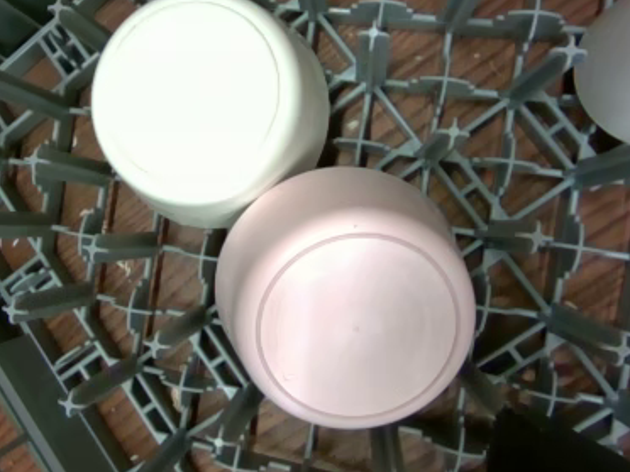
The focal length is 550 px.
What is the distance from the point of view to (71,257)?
335mm

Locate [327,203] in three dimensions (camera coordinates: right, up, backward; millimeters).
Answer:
(4, 13, -225)

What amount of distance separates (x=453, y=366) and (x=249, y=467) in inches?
5.49

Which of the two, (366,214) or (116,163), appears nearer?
(366,214)

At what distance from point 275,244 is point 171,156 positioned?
0.207 ft

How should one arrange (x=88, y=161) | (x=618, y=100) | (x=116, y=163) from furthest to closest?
(x=88, y=161), (x=618, y=100), (x=116, y=163)

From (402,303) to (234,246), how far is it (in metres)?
0.076

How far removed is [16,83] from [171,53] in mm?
100

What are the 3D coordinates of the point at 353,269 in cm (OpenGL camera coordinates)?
(1.4, -1.3, -22.0)

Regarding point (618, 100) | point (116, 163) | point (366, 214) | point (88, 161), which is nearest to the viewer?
point (366, 214)

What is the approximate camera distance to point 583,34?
299mm

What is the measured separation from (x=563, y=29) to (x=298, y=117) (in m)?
0.155

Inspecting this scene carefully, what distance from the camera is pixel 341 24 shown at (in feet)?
1.040

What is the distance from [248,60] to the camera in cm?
23.2

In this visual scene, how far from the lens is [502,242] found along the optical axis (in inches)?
11.85

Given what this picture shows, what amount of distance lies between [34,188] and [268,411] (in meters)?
0.206

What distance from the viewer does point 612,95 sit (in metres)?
0.268

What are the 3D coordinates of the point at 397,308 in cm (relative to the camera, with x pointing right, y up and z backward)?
(3.1, -2.9, -22.5)

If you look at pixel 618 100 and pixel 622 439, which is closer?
pixel 618 100

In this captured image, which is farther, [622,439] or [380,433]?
[622,439]

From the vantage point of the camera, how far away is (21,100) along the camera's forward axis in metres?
0.275

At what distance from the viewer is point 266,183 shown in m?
0.246

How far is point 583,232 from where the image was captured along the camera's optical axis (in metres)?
0.307
